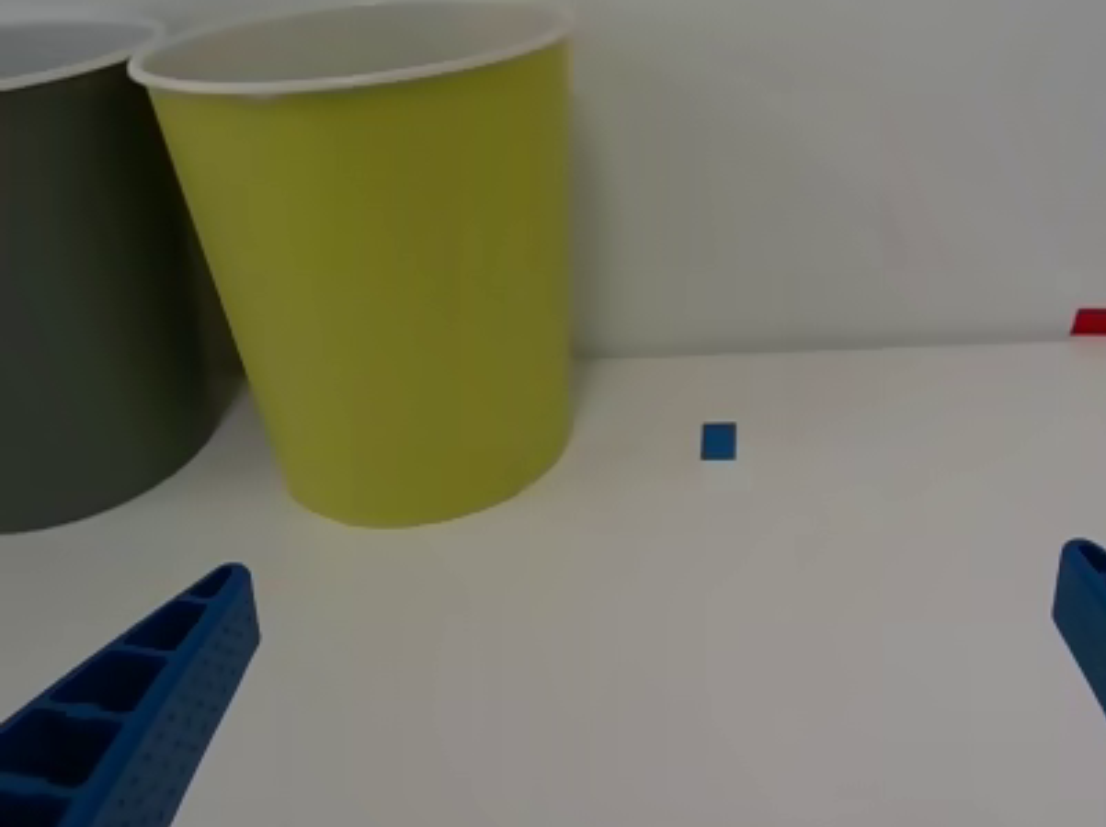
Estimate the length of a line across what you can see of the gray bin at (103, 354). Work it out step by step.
True span ≈ 26.7 cm
Edges: (110, 20), (110, 505)
Span in pixels = 505 - 20 = 485 px
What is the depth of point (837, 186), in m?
0.639
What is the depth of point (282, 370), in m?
0.501
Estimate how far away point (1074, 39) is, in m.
0.597
